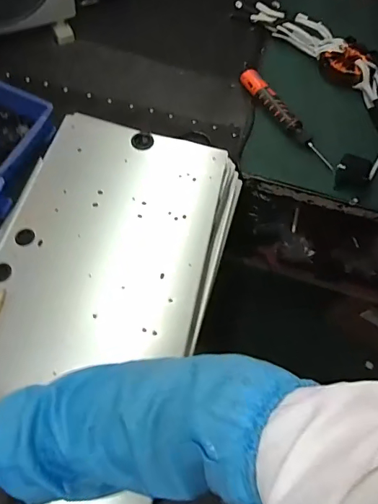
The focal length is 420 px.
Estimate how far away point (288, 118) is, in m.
0.945
